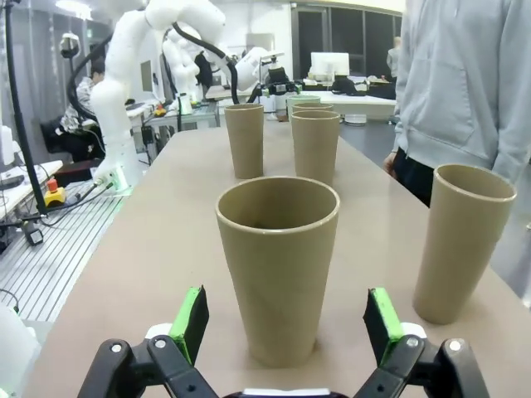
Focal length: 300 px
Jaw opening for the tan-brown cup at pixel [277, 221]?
2.9 in

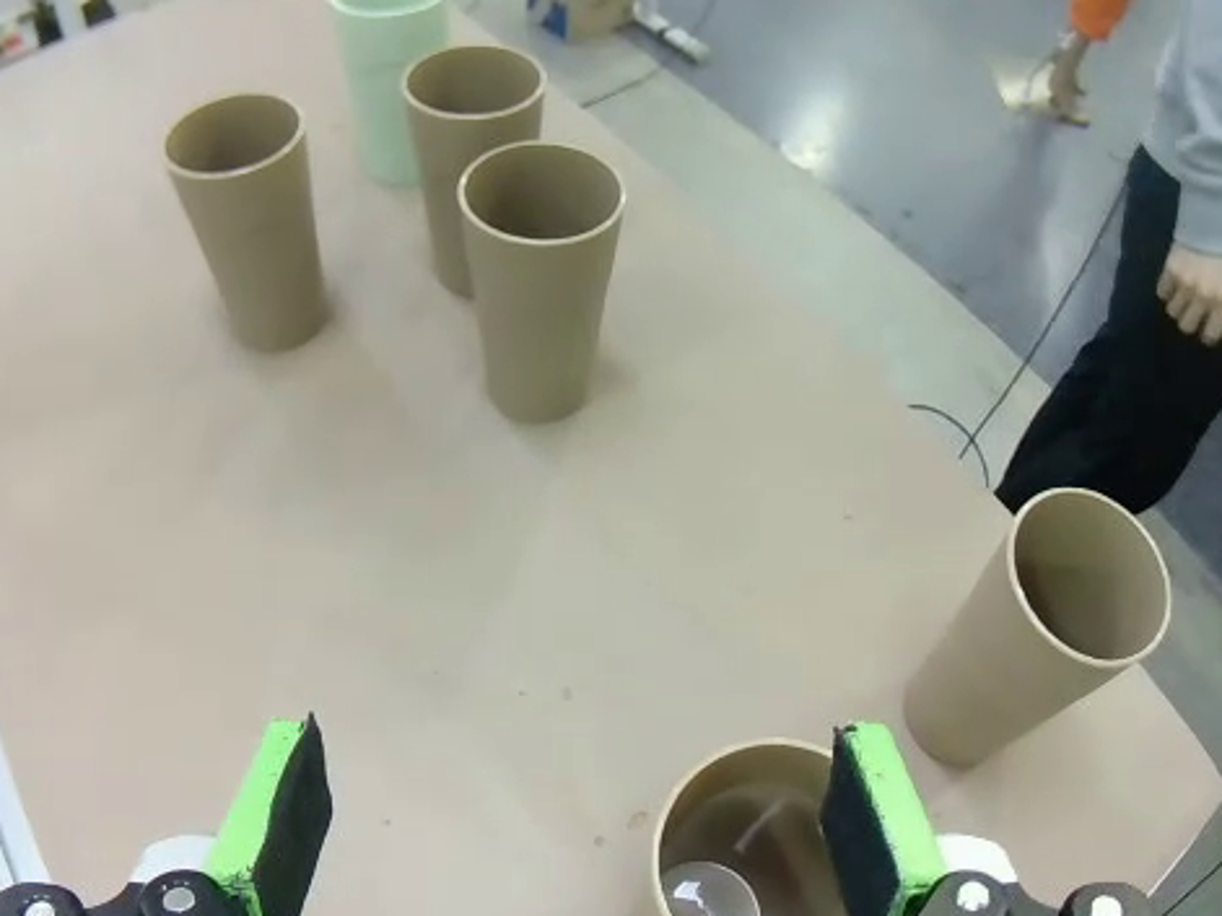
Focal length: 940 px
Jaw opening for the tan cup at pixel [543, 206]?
2.9 in

